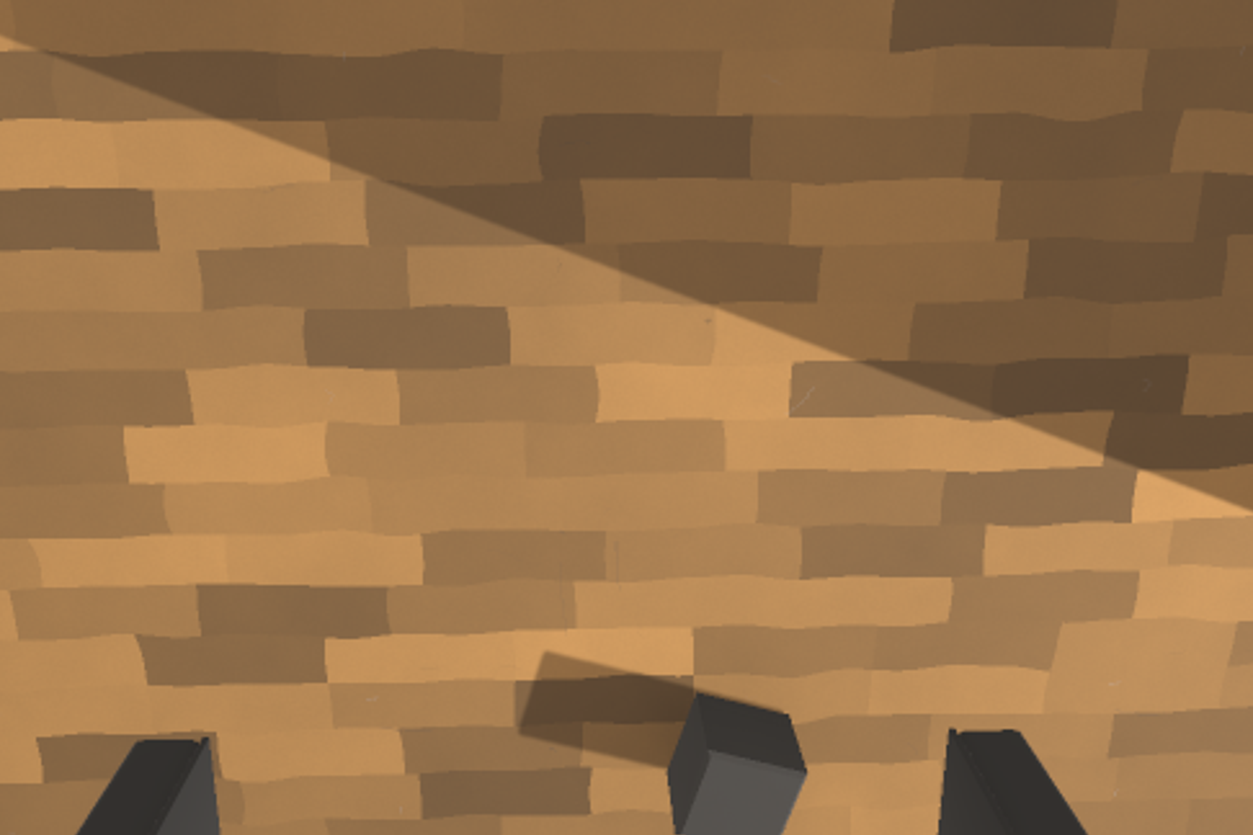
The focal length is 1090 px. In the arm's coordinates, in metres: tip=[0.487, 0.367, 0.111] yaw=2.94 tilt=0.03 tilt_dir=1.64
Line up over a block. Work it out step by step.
Block: at (736, 774)
Where the gripper would land: (574, 383)
Offset right in the image ≈ 0.037 m
Offset up in the image ≈ -0.088 m
Image right, in the arm's axes = (cos(yaw), sin(yaw)) = (cos(2.94), sin(2.94)) = (-0.980, 0.200)
Image up, in the arm's axes = (-sin(yaw), cos(yaw)) = (-0.200, -0.980)
Move = offset right × image right + offset up × image up = 0.037 × (-0.980, 0.200) + (-0.088) × (-0.200, -0.980) = (-0.019, 0.094) m
Target = tip + move = (0.487, 0.367) + (-0.019, 0.094) = (0.468, 0.461) m
Distance to move = √((-0.019)² + 0.094²) = 0.096 m
Already lined up (within 0.02 m)? 0.096 ≥ 0.02, so no
